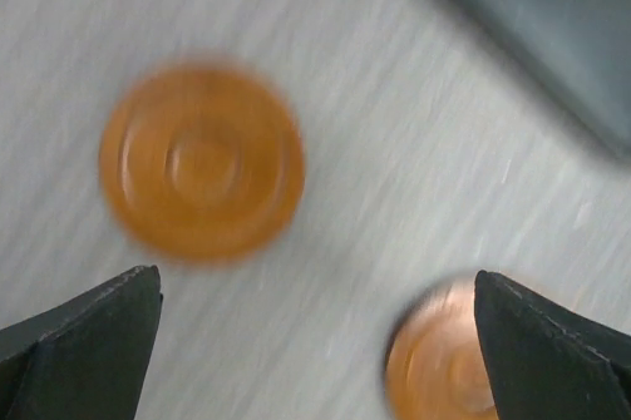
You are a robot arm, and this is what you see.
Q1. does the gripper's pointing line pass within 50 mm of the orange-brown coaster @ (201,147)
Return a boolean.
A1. False

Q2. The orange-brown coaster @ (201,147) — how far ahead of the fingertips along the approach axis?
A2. 132 mm ahead.

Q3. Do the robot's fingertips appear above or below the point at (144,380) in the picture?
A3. The robot's fingertips appear above the point at (144,380) in the picture.

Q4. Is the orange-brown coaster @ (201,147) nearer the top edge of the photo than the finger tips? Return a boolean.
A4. True.

